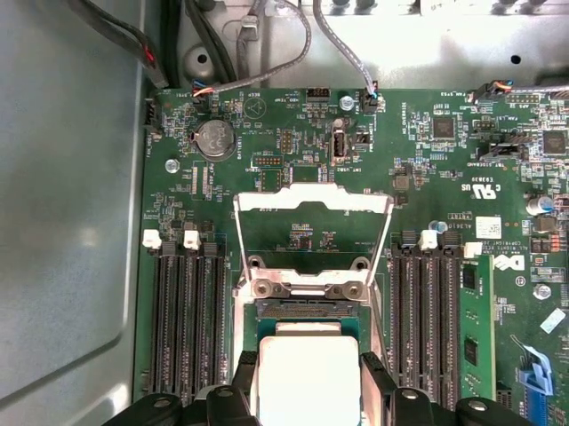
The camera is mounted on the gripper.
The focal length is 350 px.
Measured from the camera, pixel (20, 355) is 11.2 cm away.
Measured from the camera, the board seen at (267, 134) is 19.2 cm away.
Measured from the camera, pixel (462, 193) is 18.5 cm away.
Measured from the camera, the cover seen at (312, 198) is 13.3 cm away.
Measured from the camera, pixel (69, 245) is 13.6 cm away.
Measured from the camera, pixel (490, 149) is 17.8 cm away.
